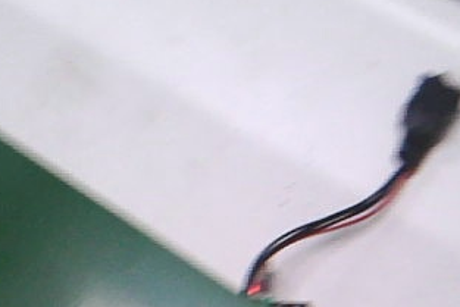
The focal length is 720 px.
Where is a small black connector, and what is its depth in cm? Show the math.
Position in the image: (434, 105)
Edges: (402, 160), (446, 82)
Apparent size = √((446 − 402)² + (160 − 82)²) = 90 px
Actual size ≈ 3.6 cm
Depth = focal length × actual size / apparent size = 720 × 3.6 / 90 = 28.8 cm
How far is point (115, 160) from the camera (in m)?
0.334
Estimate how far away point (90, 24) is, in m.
0.368
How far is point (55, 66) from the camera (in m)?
0.361
